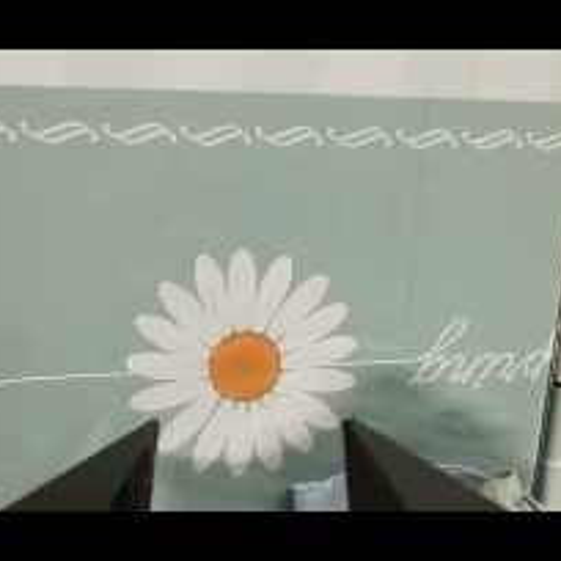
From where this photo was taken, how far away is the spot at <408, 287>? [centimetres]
It's 34.4 centimetres away.

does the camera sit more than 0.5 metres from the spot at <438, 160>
no

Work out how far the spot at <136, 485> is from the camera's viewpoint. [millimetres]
I'd estimate 163 millimetres.

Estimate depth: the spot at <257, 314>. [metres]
Close to 0.325 metres.

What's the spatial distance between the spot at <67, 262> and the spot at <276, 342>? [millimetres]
Roughly 113 millimetres.

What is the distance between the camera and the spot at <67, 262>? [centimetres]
Around 29.6 centimetres.

